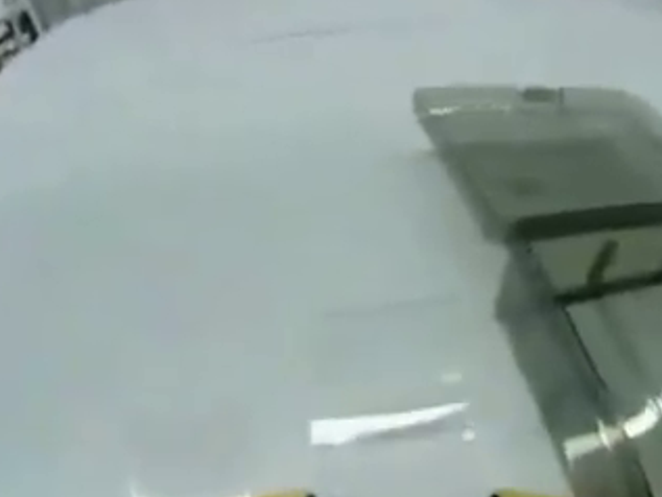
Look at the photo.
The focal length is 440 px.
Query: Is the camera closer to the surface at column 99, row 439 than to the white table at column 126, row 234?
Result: Yep
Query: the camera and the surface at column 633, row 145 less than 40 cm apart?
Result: Yep
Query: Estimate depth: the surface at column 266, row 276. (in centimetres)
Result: It's about 20.4 cm away.
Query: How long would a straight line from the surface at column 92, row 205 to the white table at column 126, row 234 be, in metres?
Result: Around 0.051 m.
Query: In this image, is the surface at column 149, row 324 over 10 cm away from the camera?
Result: Yep
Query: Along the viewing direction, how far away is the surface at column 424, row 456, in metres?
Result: Approximately 0.139 m.
